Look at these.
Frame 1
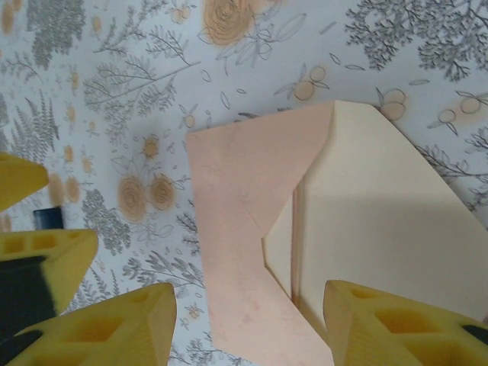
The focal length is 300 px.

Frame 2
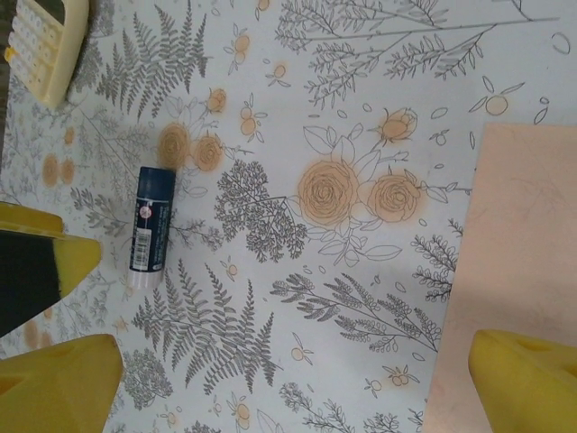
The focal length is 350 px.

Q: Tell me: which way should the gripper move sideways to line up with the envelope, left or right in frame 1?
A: right
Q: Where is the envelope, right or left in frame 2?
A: right
